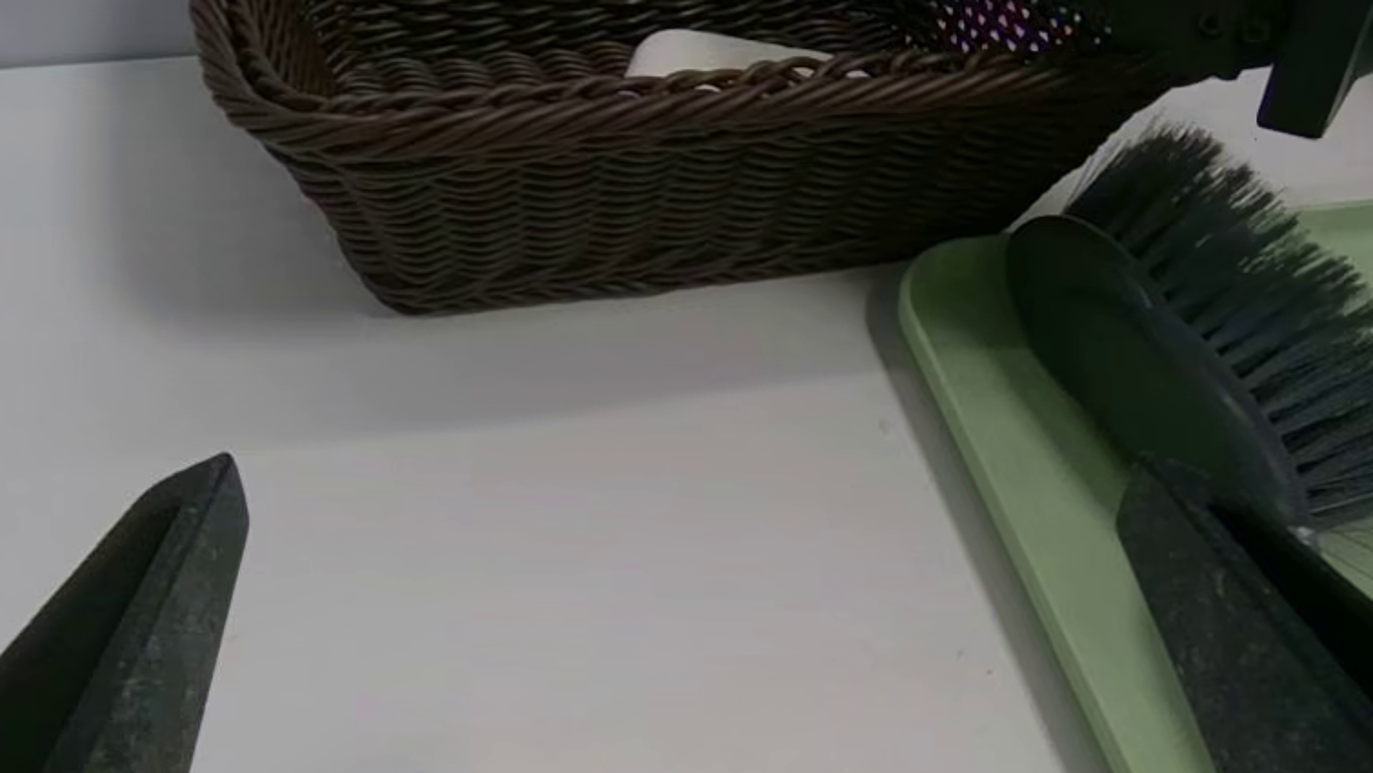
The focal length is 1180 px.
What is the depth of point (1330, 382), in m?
0.32
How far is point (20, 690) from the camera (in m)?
0.09
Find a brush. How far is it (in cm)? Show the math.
Location: (1213, 333)
Opposite edges: (1135, 455), (1327, 251)
Apparent size = sqrt((1327 - 1135)**2 + (455 - 251)**2) = 280 px
True size ~ 8.2 cm
Depth = focal length * true size / apparent size = 1180 * 8.2 / 280 = 34.6 cm
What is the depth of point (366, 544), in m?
0.33
